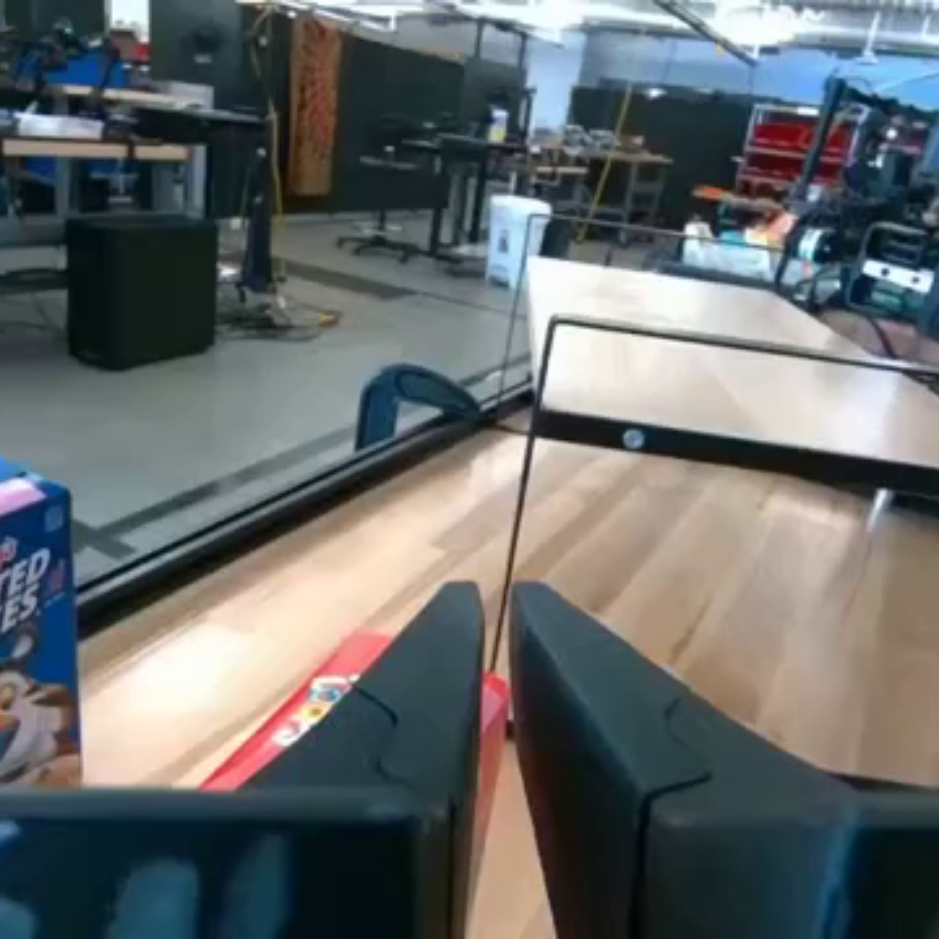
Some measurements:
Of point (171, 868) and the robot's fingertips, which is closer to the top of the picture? the robot's fingertips
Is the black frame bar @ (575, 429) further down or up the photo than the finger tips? up
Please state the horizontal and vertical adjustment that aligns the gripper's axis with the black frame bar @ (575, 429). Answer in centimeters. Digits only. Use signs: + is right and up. (4.2, -3.2)
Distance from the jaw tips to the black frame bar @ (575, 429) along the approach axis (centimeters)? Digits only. 19.6
